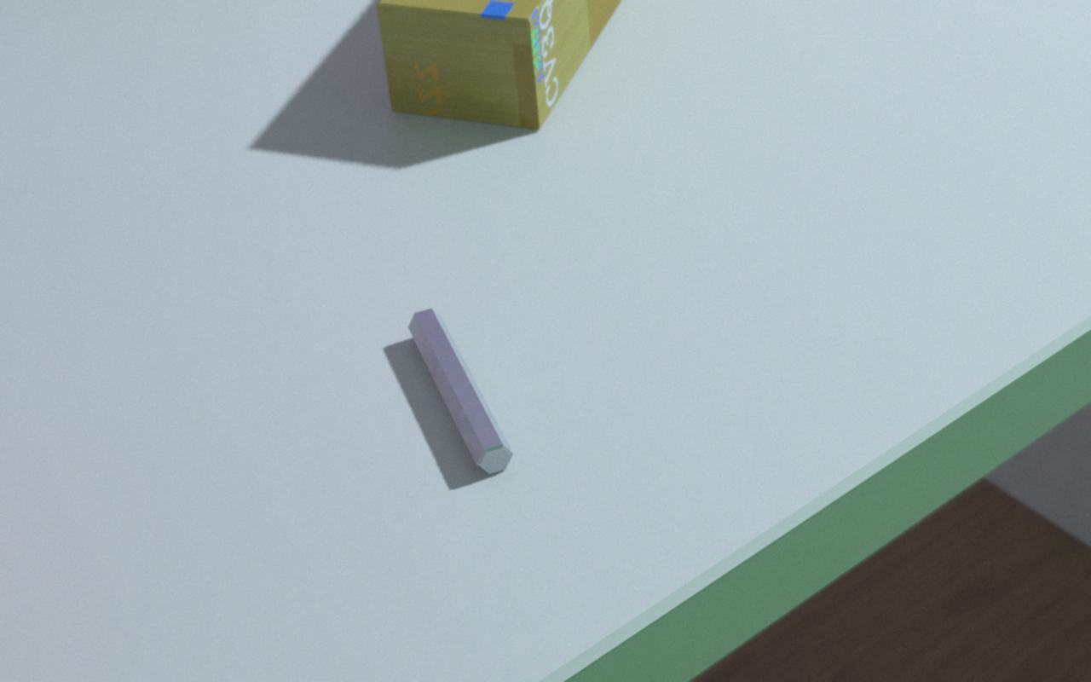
Guess how far the spot at (596, 492) is from the lens. (in inches)
Answer:
16.3 in
Give the depth of the spot at (372, 4) relative to the camera. (in inches)
Answer:
23.7 in
In terms of depth, which comes first from the camera: the spot at (584, 376) or the spot at (557, 2)?
Answer:
the spot at (584, 376)
Is it the spot at (459, 371) or the spot at (743, 156) that's closer to the camera?
Answer:
the spot at (459, 371)
what depth is the spot at (464, 75) at
(in inches)
Answer:
20.9 in
Q: distance between the spot at (372, 4) and the spot at (584, 376) (inches)?
Answer:
8.2 in
Roughly how far is the spot at (459, 371) from the spot at (743, 156) in the actual scene (inches)?
Answer:
4.9 in
